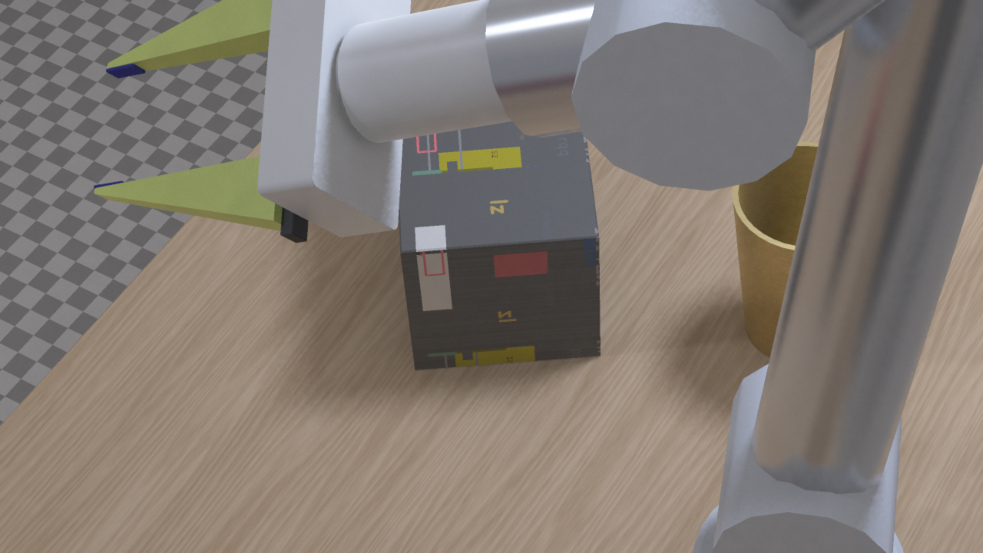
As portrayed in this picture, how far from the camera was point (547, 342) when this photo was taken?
1104 millimetres

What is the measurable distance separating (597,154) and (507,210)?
17.4cm

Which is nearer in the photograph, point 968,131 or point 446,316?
point 968,131

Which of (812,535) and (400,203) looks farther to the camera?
(400,203)

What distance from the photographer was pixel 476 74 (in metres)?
0.727

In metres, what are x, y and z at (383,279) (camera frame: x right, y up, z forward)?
(-0.062, -0.002, 1.160)

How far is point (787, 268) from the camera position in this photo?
40.72 inches

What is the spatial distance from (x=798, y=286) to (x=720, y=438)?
0.281 m

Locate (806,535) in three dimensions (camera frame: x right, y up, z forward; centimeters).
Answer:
(13.8, -11.4, 89.0)

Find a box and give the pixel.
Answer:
(499, 247)

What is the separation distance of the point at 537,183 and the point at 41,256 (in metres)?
1.207

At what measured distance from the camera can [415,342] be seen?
1097mm

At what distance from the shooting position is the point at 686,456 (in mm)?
1071

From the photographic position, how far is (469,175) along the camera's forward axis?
1.072 meters

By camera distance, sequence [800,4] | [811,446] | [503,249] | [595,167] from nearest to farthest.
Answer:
1. [800,4]
2. [811,446]
3. [503,249]
4. [595,167]

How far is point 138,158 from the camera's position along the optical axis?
2.249 metres

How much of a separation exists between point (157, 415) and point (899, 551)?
402 millimetres

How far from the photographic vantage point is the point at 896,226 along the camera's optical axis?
2.458ft
